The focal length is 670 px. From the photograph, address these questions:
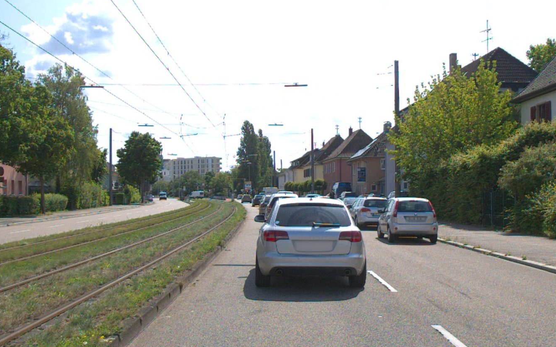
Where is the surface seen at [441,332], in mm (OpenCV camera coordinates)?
(1870, 1730, 7603)

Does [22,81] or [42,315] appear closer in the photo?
[42,315]

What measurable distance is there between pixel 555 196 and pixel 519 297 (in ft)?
48.7

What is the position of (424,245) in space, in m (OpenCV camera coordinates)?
(4.59, 2.16, 21.00)

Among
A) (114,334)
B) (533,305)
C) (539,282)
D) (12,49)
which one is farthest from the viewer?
(12,49)

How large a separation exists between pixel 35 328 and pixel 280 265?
13.3 ft

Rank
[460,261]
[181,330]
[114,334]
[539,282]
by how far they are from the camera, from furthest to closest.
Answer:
[460,261] > [539,282] > [181,330] > [114,334]

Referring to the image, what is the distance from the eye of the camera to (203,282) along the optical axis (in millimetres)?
11864

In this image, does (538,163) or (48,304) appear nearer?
(48,304)

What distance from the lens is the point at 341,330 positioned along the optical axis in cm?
764

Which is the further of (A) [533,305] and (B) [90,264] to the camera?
(B) [90,264]

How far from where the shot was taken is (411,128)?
40287 millimetres

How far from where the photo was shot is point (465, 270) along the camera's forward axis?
14.0 meters

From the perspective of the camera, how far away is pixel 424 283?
1200cm

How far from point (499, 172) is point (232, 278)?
17.8 m

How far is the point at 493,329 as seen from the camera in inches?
307

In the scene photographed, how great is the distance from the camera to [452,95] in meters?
38.8

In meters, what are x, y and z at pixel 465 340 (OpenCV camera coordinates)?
(2.02, 1.72, 7.16)

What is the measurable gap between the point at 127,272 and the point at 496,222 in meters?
23.1

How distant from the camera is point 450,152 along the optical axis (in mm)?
40193

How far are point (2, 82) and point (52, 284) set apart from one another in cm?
3685

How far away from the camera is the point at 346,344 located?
6.94 metres

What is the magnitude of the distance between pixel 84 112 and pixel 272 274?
68.8 metres
